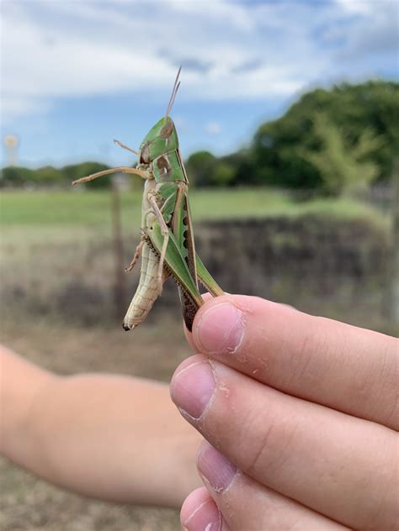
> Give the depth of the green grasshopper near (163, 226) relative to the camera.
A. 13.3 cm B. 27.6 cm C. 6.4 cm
A. 13.3 cm
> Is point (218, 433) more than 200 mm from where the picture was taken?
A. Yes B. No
B. No
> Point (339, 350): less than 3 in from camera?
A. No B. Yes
A. No
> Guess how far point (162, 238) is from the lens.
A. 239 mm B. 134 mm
B. 134 mm
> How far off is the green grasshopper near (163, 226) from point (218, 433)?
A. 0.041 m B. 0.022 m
A. 0.041 m
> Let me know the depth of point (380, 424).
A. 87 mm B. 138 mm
B. 138 mm
